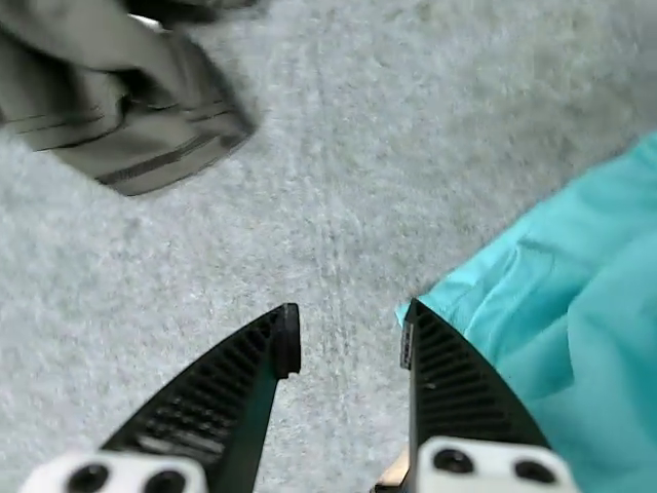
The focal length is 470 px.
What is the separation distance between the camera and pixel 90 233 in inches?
11.82

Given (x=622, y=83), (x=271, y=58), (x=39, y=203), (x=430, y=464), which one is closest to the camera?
(x=430, y=464)

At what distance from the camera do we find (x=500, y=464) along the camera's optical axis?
7.2cm

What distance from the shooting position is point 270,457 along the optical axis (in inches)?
11.36

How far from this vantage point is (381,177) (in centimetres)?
24.9

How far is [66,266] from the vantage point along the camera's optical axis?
30.8 cm

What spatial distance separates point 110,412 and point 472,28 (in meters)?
0.317

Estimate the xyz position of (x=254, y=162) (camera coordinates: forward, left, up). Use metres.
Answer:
(0.266, 0.035, 0.045)

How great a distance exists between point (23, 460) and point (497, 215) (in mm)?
366

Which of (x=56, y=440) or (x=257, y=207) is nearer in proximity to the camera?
(x=257, y=207)

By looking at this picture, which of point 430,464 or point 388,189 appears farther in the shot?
point 388,189

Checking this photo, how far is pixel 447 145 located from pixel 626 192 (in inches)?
3.35

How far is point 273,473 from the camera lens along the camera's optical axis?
290mm

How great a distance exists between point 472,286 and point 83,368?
0.255 m

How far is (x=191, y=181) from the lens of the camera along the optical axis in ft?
0.909

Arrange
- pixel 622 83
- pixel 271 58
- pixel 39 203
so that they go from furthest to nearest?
1. pixel 39 203
2. pixel 271 58
3. pixel 622 83

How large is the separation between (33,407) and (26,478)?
2.39 inches

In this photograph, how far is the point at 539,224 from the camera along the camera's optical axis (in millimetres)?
230

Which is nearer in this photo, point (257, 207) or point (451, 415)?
point (451, 415)

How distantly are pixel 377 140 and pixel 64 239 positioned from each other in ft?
0.694

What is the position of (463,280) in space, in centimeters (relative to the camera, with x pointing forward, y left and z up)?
(24.4, -7.7, -2.0)

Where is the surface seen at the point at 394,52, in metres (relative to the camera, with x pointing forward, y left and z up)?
(0.240, -0.040, 0.097)

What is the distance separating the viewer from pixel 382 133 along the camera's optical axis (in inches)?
9.71
